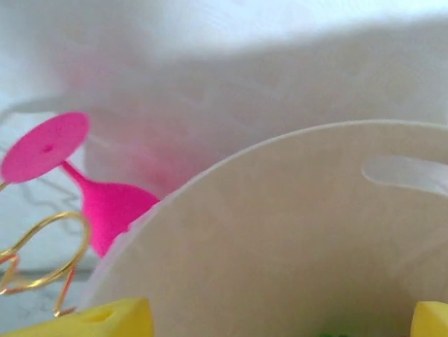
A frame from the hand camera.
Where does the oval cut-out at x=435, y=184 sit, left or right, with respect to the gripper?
Right.

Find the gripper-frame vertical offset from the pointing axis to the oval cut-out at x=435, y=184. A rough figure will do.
Down: 3cm.

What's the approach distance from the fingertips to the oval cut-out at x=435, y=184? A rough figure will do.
Approx. 14cm.

